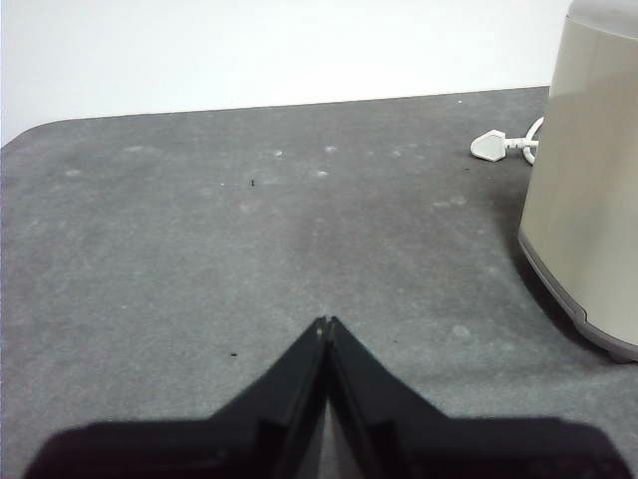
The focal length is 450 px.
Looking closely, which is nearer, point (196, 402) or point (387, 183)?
point (196, 402)

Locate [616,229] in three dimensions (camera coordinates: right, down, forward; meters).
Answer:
(0.147, -0.006, 0.230)

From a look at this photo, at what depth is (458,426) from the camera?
2.20 inches

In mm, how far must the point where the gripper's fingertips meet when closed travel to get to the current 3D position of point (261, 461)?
66

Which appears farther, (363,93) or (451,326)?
(363,93)

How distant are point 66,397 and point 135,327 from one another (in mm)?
59

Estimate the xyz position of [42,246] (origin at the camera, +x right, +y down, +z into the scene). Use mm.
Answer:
(-247, 6, 395)

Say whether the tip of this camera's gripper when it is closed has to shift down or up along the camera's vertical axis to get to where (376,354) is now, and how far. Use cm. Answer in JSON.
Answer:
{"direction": "down", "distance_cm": 4.0}

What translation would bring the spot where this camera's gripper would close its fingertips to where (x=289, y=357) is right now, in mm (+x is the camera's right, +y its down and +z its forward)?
(-9, -3, -21)

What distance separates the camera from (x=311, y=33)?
26.66 inches

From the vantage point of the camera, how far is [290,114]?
682 millimetres

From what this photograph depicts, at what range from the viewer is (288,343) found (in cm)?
28.5

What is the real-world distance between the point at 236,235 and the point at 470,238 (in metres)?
0.200

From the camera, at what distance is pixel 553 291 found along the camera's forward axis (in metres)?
0.287

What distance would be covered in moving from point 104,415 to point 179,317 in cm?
7.9

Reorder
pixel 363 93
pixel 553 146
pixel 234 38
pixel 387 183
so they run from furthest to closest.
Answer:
pixel 363 93 → pixel 234 38 → pixel 387 183 → pixel 553 146

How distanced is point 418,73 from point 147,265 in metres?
0.542

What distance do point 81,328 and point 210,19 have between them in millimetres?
513

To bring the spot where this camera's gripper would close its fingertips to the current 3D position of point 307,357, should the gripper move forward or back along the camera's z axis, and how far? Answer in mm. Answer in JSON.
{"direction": "back", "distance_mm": 21}

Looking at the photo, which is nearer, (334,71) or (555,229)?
(555,229)

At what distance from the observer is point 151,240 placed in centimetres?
39.6

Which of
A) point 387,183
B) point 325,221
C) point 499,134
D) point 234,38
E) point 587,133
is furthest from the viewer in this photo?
point 234,38

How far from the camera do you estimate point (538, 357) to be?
26.9 cm

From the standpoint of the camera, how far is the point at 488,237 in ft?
1.243

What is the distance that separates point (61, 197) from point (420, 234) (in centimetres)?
36.9

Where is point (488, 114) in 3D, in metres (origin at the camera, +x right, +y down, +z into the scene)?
(0.228, -0.177, 0.639)

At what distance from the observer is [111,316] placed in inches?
12.39
